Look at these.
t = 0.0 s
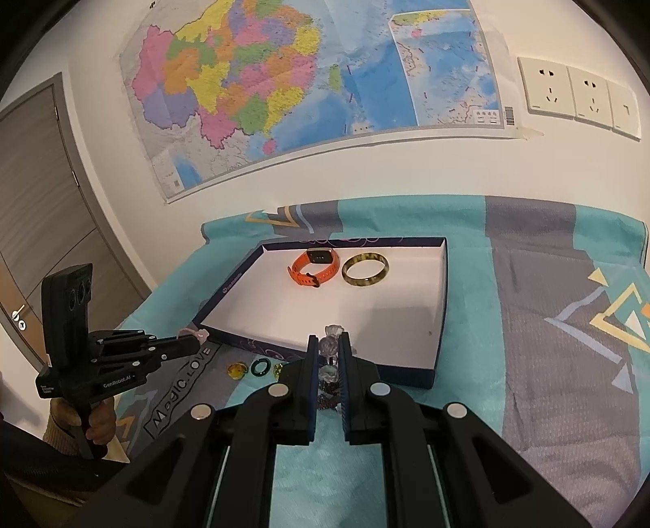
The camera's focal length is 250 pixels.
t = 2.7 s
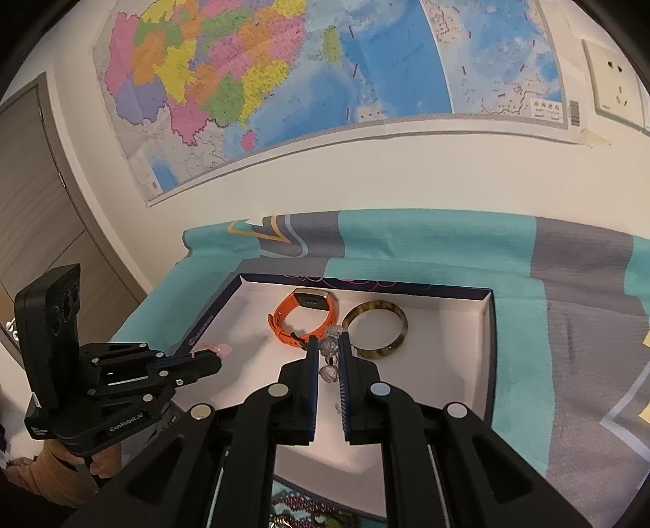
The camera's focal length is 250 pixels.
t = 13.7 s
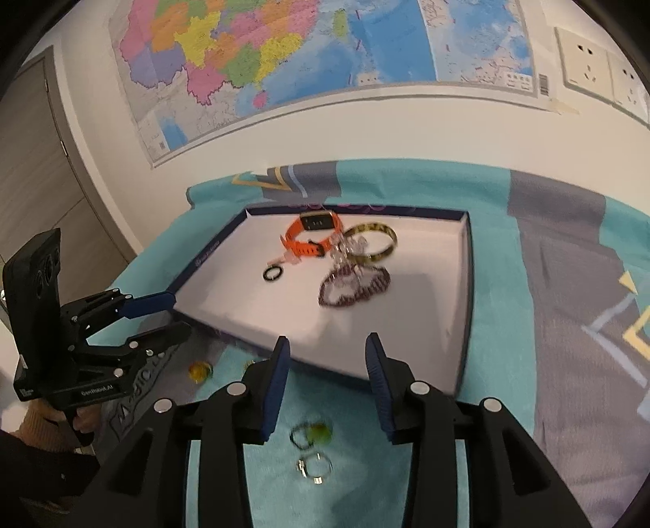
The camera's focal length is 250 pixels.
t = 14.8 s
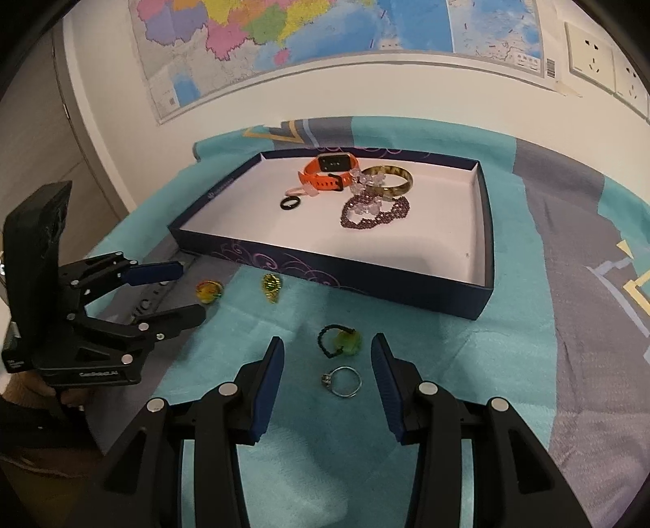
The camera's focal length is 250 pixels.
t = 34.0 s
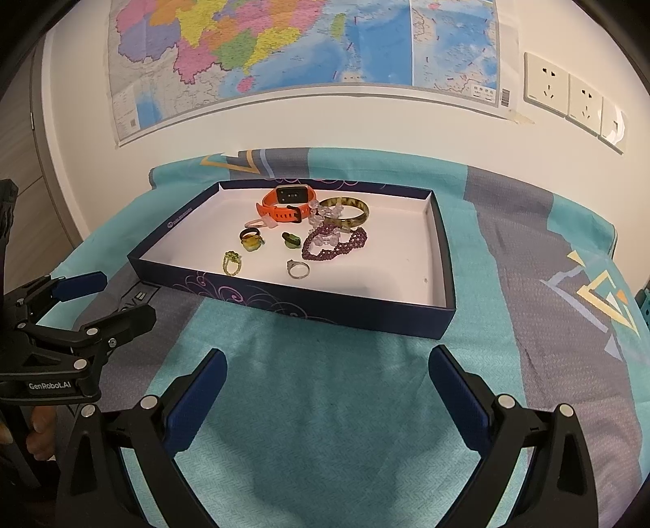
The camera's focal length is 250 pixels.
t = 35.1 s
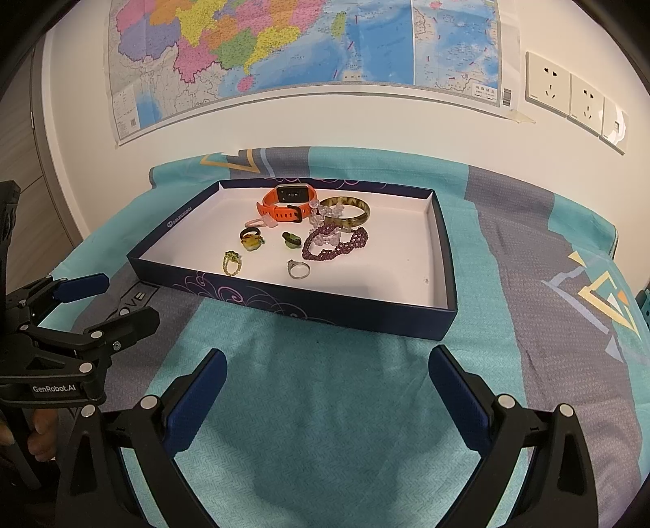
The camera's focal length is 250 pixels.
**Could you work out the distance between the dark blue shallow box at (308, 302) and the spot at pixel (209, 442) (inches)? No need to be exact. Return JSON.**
{"answer_in": 4}

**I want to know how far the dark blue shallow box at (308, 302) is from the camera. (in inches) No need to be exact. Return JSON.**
{"answer_in": 6}

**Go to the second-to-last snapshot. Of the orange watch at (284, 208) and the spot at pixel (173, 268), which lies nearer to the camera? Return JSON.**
{"answer": "spot at pixel (173, 268)"}

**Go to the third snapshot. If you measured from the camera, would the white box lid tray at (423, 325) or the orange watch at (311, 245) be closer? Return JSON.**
{"answer": "white box lid tray"}

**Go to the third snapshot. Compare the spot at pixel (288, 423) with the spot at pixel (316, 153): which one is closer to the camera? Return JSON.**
{"answer": "spot at pixel (288, 423)"}

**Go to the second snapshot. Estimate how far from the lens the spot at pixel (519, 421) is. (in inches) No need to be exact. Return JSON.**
{"answer_in": 5}

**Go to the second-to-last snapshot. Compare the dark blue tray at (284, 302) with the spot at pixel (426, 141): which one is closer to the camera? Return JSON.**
{"answer": "dark blue tray at (284, 302)"}

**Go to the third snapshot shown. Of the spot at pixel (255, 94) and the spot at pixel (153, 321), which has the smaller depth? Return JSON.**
{"answer": "spot at pixel (153, 321)"}

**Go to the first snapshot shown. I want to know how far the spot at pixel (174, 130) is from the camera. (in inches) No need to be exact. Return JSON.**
{"answer_in": 19}

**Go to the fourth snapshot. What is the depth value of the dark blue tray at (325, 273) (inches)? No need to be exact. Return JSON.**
{"answer_in": 7}

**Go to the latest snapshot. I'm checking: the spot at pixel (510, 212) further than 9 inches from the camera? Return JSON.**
{"answer": true}

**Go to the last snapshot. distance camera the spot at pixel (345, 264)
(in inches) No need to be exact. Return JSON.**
{"answer_in": 8}

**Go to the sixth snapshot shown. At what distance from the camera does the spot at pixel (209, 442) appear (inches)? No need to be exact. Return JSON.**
{"answer_in": 4}

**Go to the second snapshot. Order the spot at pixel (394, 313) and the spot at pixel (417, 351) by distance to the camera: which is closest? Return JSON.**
{"answer": "spot at pixel (417, 351)"}

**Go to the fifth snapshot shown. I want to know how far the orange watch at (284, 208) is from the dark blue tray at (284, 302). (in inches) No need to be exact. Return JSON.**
{"answer_in": 5}

